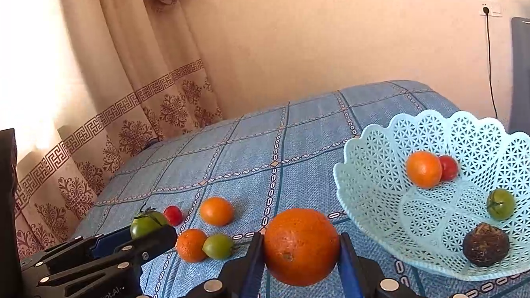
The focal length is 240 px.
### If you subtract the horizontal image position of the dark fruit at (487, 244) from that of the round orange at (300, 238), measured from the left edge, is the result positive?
no

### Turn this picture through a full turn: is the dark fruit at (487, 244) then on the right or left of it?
right

